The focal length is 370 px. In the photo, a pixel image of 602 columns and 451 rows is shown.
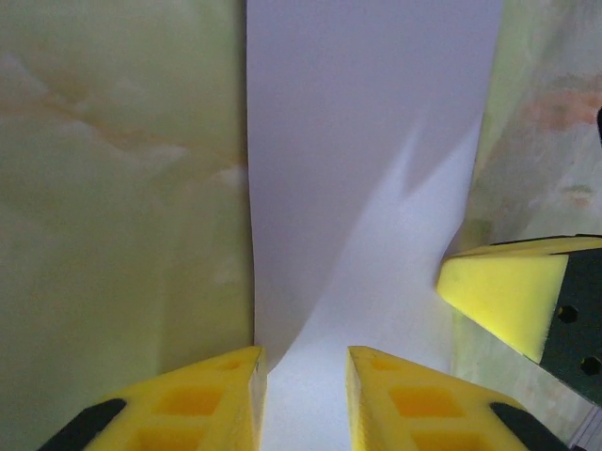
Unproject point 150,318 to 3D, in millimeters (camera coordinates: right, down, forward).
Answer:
(-31, 19, 75)

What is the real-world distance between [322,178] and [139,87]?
4.9 centimetres

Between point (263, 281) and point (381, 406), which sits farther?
point (263, 281)

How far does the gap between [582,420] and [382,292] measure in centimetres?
43.7

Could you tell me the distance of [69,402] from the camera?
0.222 feet

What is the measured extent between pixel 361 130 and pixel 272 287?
0.050 m

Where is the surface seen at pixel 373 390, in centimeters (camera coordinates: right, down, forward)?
(1.3, 3.0, 6.7)

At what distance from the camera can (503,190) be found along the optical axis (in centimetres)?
17.2

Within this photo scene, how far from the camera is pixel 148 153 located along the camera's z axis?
69 mm

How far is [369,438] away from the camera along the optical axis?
0.066 metres

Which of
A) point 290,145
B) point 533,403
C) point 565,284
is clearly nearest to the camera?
point 290,145

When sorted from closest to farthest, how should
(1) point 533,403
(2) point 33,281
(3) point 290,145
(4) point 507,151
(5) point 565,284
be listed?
(2) point 33,281, (3) point 290,145, (5) point 565,284, (4) point 507,151, (1) point 533,403

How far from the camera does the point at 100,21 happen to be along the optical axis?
0.061 meters

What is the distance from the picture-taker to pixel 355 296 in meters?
0.115

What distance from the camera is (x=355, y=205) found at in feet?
0.354

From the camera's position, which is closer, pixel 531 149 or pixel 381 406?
pixel 381 406

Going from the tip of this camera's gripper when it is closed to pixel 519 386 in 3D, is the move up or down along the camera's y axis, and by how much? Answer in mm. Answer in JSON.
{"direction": "down", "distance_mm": 76}

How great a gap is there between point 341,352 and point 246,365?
1.82 inches

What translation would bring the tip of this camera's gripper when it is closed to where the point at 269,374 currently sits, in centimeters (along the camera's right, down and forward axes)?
(-0.9, 1.0, 0.3)

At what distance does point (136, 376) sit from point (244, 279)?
30 mm

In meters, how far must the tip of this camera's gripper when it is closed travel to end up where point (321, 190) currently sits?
0.039

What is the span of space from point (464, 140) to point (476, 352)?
0.108 m

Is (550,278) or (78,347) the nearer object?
(78,347)

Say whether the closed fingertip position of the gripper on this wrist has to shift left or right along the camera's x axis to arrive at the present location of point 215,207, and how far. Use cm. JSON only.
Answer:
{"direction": "left", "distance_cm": 1.9}

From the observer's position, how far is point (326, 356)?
111mm

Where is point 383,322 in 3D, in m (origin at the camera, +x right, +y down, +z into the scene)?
(0.028, 0.034, 0.127)

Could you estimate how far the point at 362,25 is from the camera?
3.87 inches
